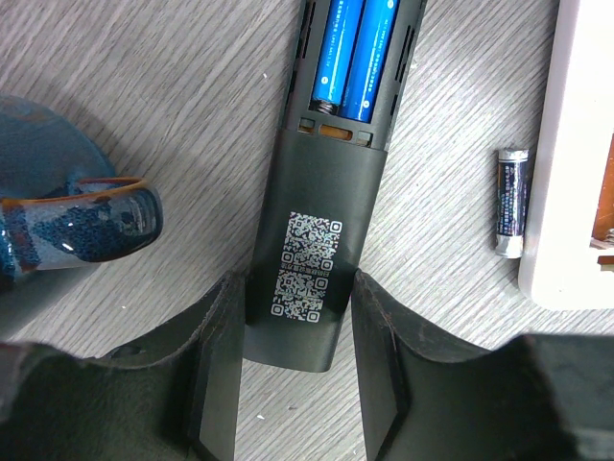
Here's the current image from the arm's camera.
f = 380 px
Q: does the gripper's pointing line pass within 2 inches of the loose dark grey battery
A: Yes
B: No
A: B
Q: which way to nudge the arm for the blue mug, left or right
A: right
B: left
A: B
Q: Give me the fingertip distance to the black remote.
A: 1 inch
